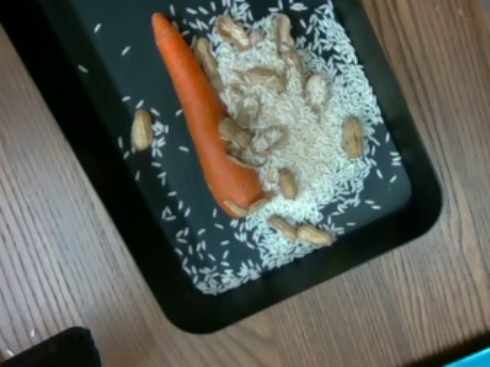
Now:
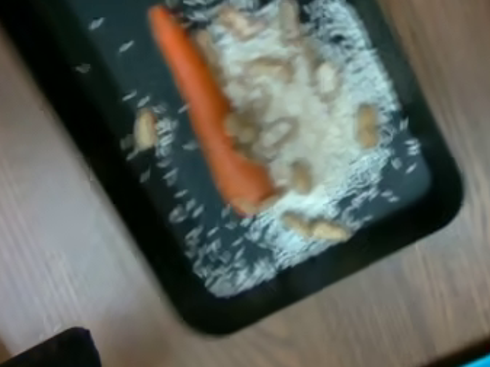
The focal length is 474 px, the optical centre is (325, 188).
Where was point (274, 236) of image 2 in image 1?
[261, 237]
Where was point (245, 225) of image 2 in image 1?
[234, 225]
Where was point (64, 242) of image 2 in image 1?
[56, 236]
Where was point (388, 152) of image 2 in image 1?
[373, 162]
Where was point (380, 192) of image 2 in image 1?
[363, 200]
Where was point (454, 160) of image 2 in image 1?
[434, 174]
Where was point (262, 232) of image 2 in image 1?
[250, 233]
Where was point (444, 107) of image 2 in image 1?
[427, 121]
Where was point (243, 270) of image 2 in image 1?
[230, 269]
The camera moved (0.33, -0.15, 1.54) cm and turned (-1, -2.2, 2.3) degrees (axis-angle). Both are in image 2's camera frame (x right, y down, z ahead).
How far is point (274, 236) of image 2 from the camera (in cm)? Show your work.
Same point in image 1: (261, 237)
Lens distortion: small
With the camera's turn undone = (261, 237) rotated by (1, 2.2, -2.3) degrees = (281, 231)
Parallax in x = 281 - 274 = 7 px, too small to triangulate
Depth by eye: about 31.4 cm
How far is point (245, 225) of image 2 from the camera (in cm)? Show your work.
Same point in image 1: (234, 225)
Lens distortion: small
With the camera's turn undone = (234, 225) rotated by (1, 2.2, -2.3) degrees = (254, 220)
Parallax in x = 254 - 245 = 9 px, too small to triangulate
Depth by eye: about 31.3 cm
